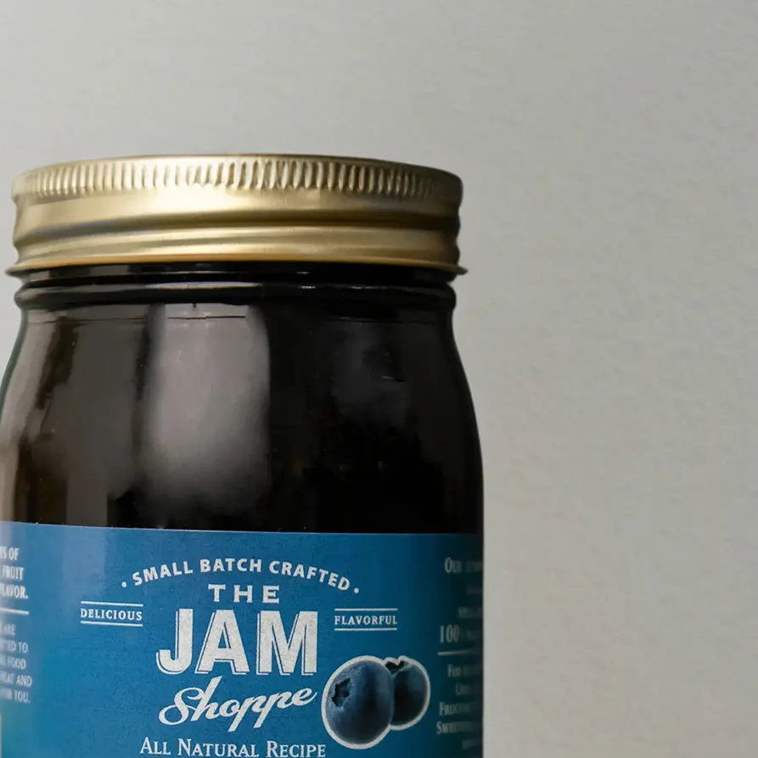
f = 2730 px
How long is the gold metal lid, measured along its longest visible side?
0.066 metres.
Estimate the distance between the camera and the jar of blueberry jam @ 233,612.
0.404 metres.
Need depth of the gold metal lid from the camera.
0.403 metres.
